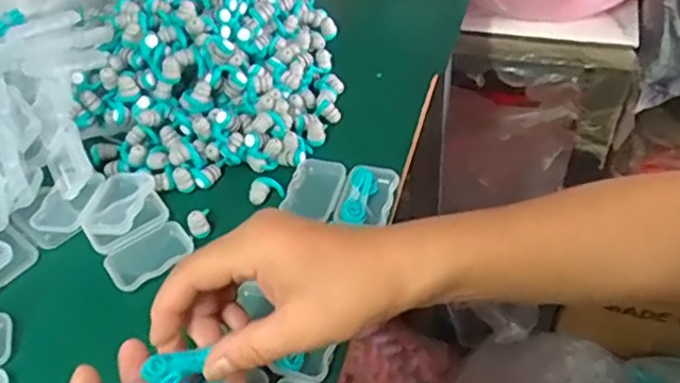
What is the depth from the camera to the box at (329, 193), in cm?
46.6
